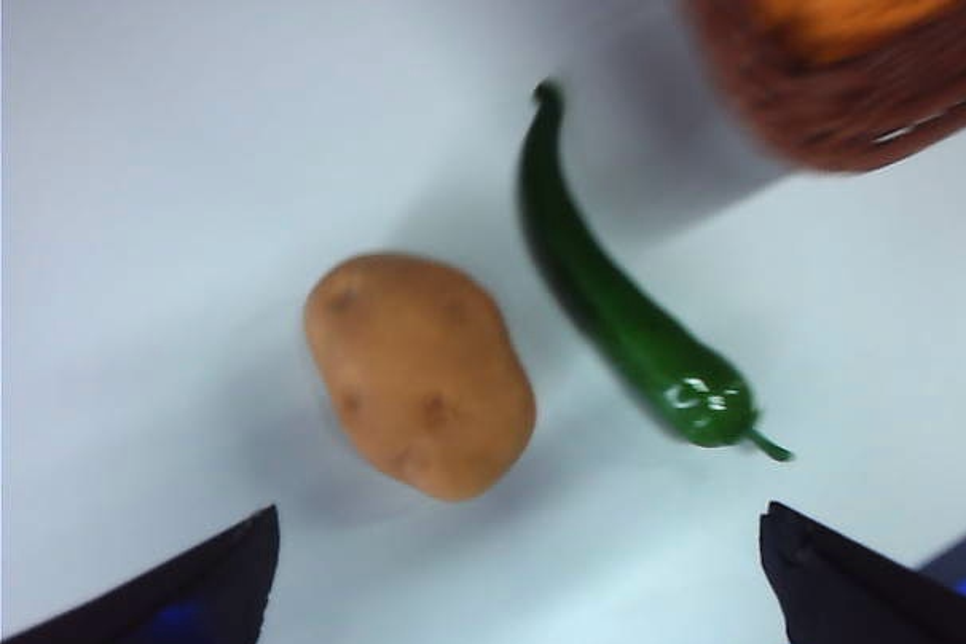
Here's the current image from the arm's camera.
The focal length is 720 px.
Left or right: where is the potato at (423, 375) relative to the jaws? Left
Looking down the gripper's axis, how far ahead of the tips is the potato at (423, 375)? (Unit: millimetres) 90 millimetres
